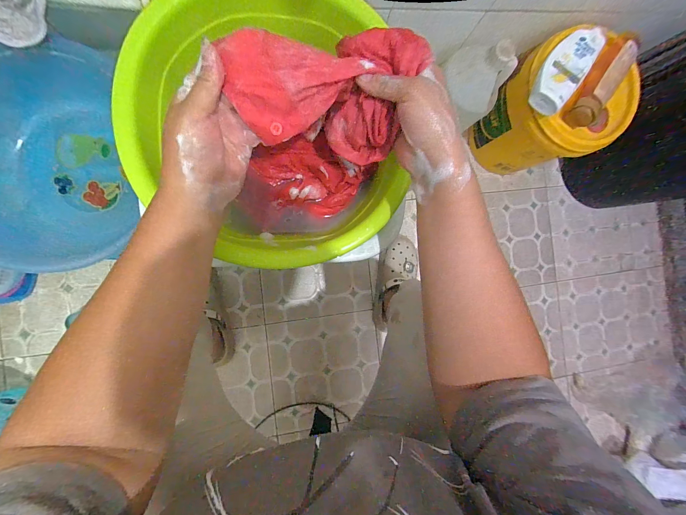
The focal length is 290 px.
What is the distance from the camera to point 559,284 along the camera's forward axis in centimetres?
90.2

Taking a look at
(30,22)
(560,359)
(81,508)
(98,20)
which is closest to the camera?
(81,508)

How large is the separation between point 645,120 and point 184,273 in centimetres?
116.7

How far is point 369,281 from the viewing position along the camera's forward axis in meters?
0.820

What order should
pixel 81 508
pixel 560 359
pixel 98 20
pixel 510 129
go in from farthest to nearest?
1. pixel 560 359
2. pixel 510 129
3. pixel 98 20
4. pixel 81 508

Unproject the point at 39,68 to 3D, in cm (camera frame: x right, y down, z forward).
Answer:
(-45.7, -28.5, 43.9)

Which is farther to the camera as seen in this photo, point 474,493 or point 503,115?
point 503,115

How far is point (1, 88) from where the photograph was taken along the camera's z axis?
42.1cm

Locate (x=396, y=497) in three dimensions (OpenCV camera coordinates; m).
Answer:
(0.041, 0.183, 0.222)

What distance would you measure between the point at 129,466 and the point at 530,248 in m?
1.008

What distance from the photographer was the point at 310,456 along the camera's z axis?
0.892 ft

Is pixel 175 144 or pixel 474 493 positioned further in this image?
pixel 175 144

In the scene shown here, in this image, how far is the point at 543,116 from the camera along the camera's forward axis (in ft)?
1.915

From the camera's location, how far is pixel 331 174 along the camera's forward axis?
387 mm

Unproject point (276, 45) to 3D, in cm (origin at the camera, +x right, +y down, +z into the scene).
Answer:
(-5.5, -17.4, 24.0)

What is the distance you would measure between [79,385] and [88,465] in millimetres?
54

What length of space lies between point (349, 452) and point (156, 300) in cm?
21.8

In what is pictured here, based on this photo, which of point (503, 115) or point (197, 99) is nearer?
point (197, 99)

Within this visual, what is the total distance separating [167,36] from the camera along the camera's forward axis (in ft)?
1.050

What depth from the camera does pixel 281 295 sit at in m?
0.785

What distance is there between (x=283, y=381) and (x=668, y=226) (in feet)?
4.135

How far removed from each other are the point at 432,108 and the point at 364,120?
0.070 metres

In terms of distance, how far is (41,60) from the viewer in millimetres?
435
